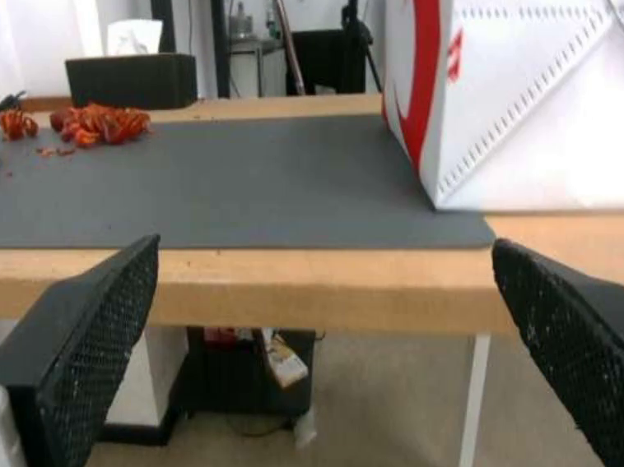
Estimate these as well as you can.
At which pixel can you see the big red-and-white paper takeout bag, and how far away, in centimeters?
<553, 73>, 24 cm
